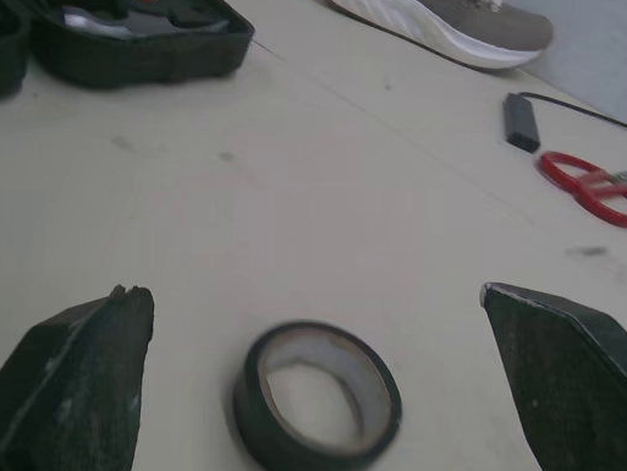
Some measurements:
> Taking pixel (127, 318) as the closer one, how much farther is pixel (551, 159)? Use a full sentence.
Seen from the camera, pixel (551, 159) lies further off than pixel (127, 318) by about 0.346m.
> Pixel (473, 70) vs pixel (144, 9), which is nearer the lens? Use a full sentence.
The nearer to the camera, of pixel (473, 70) and pixel (144, 9), is pixel (144, 9).
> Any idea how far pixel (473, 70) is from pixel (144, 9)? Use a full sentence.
Taking depth into account, pixel (473, 70) and pixel (144, 9) are 0.418m apart.
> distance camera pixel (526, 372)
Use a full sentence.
The camera's distance to pixel (526, 372) comes out to 0.086m.
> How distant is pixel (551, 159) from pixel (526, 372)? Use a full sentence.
Measured in 3D, the distance from pixel (526, 372) to pixel (551, 159) is 0.393m.
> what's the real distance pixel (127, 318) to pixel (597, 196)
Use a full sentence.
Pixel (127, 318) and pixel (597, 196) are 0.423m apart.
